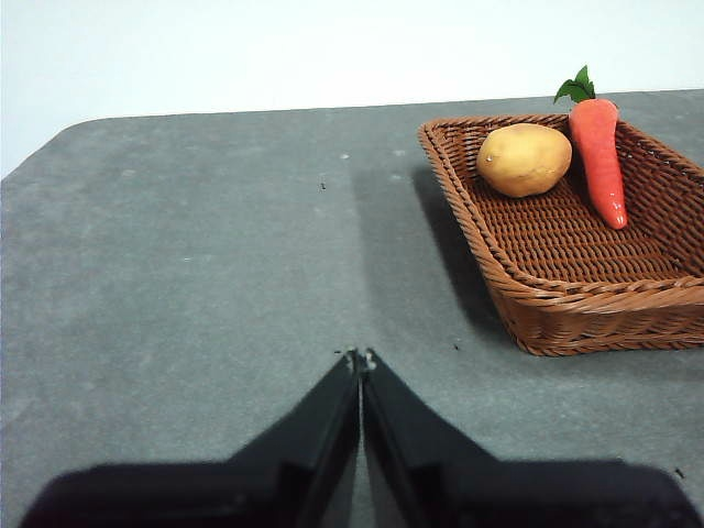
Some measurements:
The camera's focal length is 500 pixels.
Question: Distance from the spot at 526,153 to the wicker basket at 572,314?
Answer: Approximately 202 mm

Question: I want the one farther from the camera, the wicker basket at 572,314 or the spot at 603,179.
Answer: The spot at 603,179

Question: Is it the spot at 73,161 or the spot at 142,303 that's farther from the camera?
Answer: The spot at 73,161

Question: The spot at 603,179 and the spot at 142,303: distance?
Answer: Approximately 365 mm

